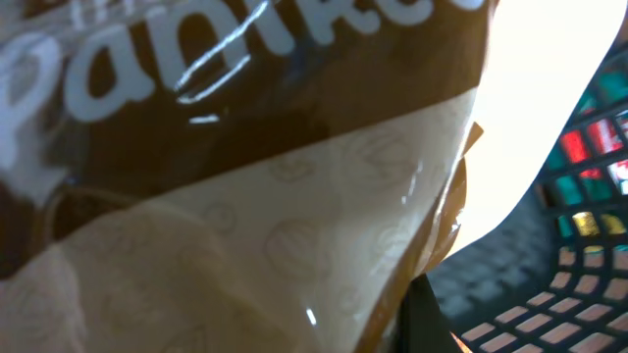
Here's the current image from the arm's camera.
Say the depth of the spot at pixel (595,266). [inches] around 10.8 in
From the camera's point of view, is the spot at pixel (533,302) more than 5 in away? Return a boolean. true
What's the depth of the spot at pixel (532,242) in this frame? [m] around 0.316 m
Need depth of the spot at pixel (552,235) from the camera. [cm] around 31.0 cm
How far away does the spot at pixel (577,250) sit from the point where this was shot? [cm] around 29.2 cm
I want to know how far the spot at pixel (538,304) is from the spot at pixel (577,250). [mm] around 65 mm
